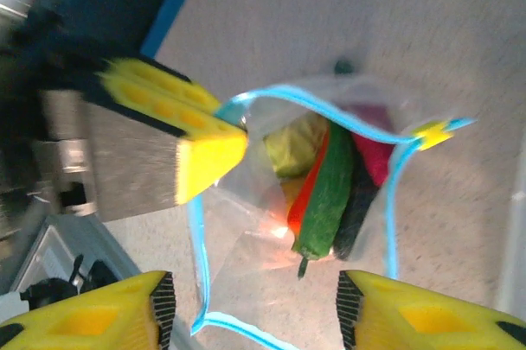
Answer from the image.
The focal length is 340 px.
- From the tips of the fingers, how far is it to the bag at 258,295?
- 12.9 in
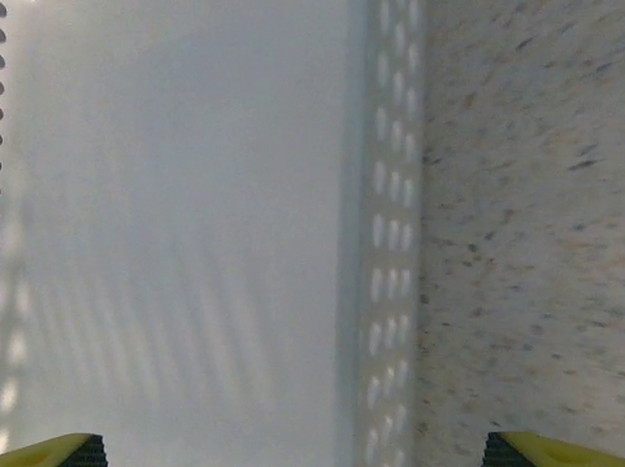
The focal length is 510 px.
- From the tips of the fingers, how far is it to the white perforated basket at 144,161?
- 7.7 in
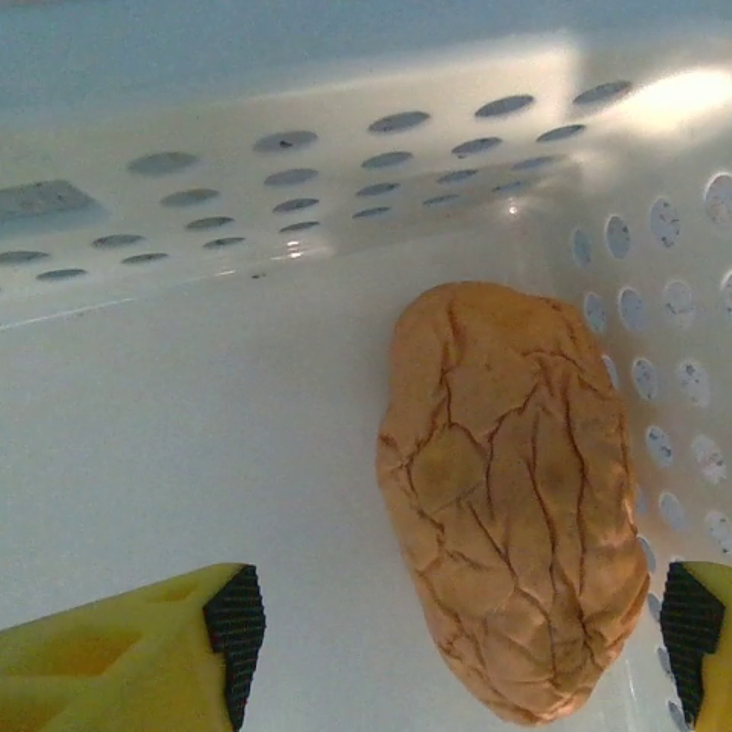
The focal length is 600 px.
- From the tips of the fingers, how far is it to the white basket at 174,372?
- 3.3 in
